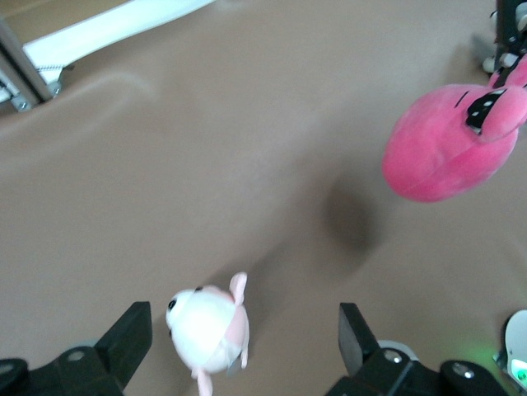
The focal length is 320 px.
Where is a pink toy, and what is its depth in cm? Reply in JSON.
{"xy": [456, 135], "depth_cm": 36.5}
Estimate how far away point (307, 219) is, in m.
0.641
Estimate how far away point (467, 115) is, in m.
0.355
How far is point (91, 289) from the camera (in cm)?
51.5
